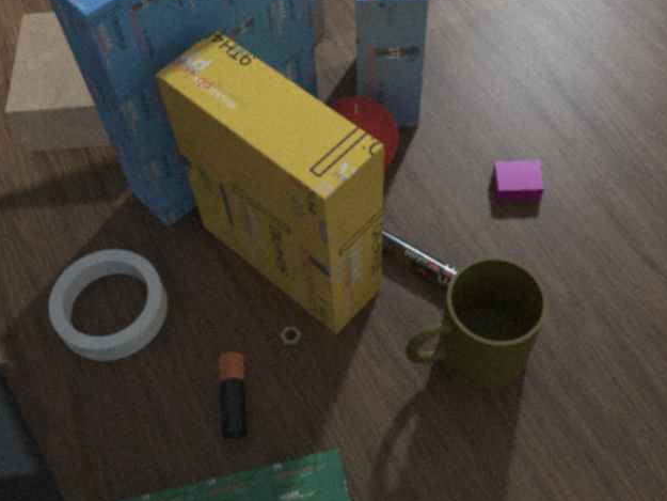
* **nearest pick (the battery @ (233,395), the block @ (518,181)):** The battery
* **viewer distance to the point at (110,243):** 79.0 centimeters
* **the nut @ (290,331) vs the point at (266,150) depth delta:** 15.7 centimeters
* **camera depth of the point at (83,204):** 81.4 centimeters
* **depth at the point at (98,254):** 75.6 centimeters
* **the point at (596,310) camera range:** 73.4 centimeters
* **the point at (432,250) depth from viewpoint:** 77.2 centimeters
